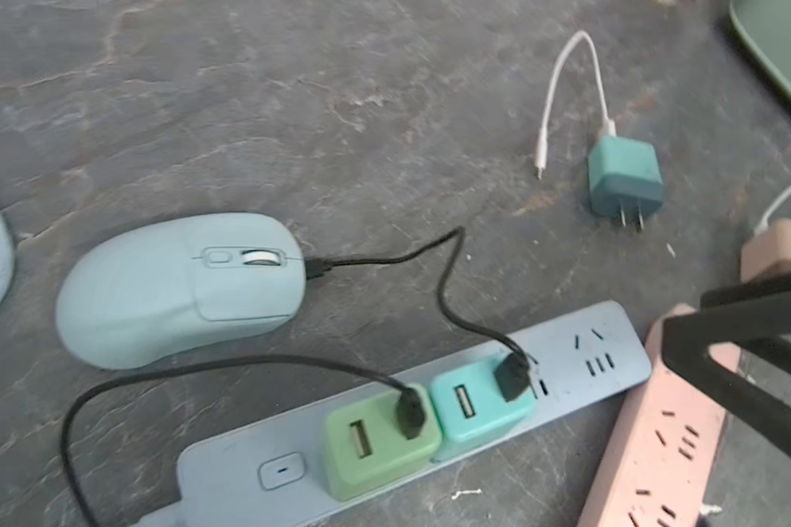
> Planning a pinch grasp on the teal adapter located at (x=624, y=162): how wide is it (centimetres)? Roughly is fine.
5
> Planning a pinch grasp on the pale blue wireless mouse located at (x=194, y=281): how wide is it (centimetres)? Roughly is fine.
6
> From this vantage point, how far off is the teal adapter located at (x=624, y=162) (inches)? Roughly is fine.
14
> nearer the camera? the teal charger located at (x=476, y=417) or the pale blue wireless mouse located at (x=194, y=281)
teal charger
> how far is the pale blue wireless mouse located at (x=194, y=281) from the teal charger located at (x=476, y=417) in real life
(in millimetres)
137
